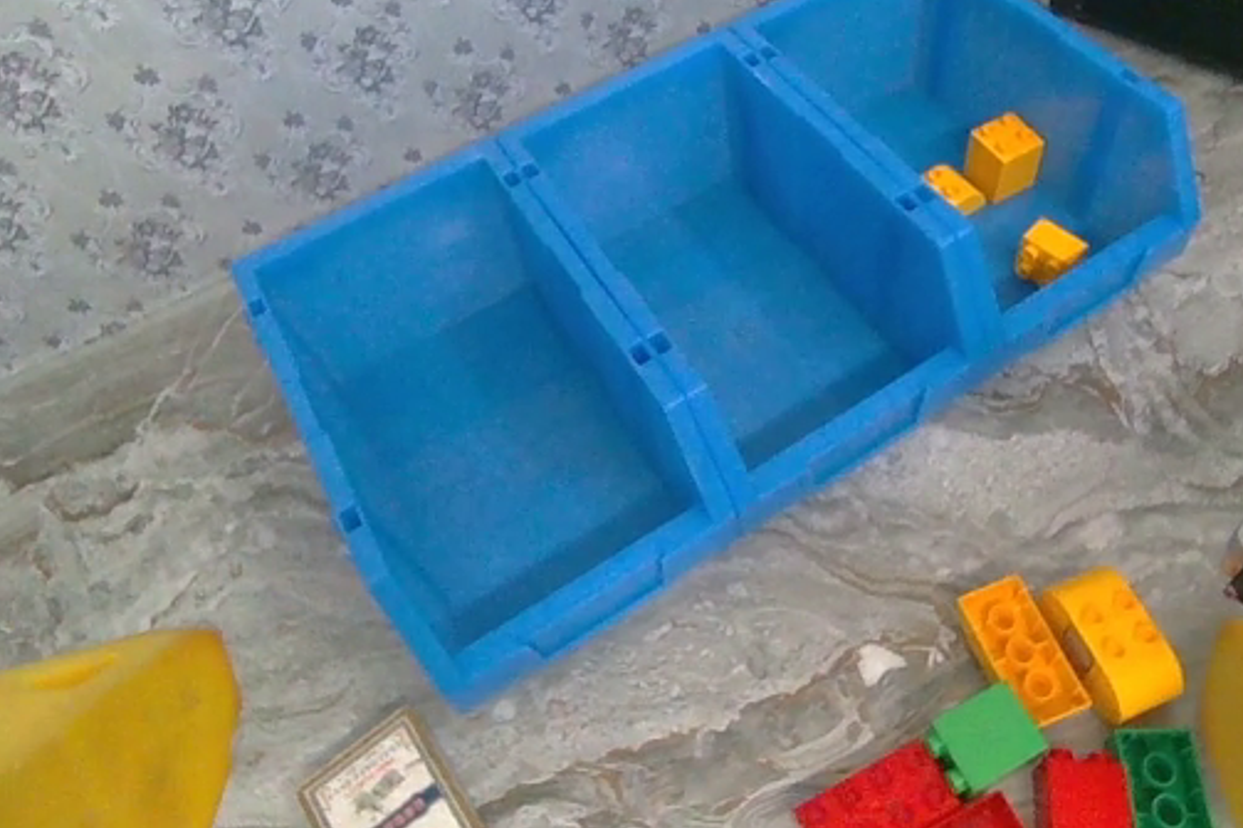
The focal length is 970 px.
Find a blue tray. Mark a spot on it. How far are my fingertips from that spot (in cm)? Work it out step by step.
Where the fingertips would meet: at (712, 680), depth ≈ 9.3 cm
Blue tray: at (646, 315), depth ≈ 45.3 cm
Ahead = object depth - fingertip depth = 45.3 - 9.3 = 36.0 cm
Right of the fingertips ≈ -2.6 cm
Down from the fingertips ≈ -3.5 cm
Straight-line distance = √(ahead² + right² + down²) = √(36.0² + (-2.6)² + (-3.5)²) = 36.3 cm
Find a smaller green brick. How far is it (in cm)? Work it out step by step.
Position in the image: (979, 740)
Edges: (943, 765), (1027, 713)
Span in the image = √((1027 - 943)² + (765 - 713)²) = 99 px
Real span ≈ 4.2 cm
Distance = focal length × real span / span in the image = 970 × 4.2 / 99 = 41.2 cm
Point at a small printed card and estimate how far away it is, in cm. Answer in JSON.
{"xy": [399, 826], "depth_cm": 42.0}
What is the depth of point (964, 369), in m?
0.488
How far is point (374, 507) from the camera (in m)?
0.458
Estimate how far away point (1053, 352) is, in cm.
55.1
